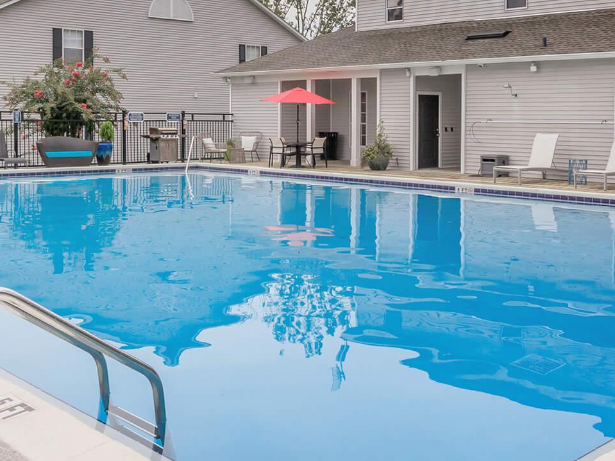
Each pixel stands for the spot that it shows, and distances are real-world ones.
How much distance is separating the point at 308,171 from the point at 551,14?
684cm

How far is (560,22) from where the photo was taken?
683 inches

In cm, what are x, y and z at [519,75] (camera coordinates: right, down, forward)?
(456, -333, 1657)

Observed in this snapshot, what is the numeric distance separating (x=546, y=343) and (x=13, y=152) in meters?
17.8

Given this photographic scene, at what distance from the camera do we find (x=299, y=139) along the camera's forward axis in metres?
23.3

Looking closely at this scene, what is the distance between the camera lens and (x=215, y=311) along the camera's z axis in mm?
6907

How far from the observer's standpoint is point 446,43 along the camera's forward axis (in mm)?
18573

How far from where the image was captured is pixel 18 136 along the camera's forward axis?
1980 cm

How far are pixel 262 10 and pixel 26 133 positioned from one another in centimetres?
1135

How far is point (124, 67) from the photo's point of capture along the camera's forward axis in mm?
25666

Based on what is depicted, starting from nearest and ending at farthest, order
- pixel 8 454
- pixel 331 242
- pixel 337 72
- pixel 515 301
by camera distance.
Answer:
pixel 8 454 → pixel 515 301 → pixel 331 242 → pixel 337 72

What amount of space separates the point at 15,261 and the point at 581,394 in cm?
637

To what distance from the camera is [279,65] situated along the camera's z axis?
70.4ft

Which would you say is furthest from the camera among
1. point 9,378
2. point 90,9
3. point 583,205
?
point 90,9

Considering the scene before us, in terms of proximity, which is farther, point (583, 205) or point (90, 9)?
point (90, 9)

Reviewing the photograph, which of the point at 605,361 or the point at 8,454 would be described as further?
the point at 605,361

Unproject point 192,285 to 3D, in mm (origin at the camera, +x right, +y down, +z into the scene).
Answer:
(-1102, 507, 7822)

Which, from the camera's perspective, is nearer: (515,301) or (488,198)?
(515,301)

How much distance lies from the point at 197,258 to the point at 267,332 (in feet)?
9.70

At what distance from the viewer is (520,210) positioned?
12.6m

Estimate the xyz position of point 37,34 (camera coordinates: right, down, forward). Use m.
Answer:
(-8.22, -6.04, 23.99)

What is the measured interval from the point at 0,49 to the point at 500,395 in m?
22.1

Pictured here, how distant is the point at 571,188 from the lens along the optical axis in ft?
47.0
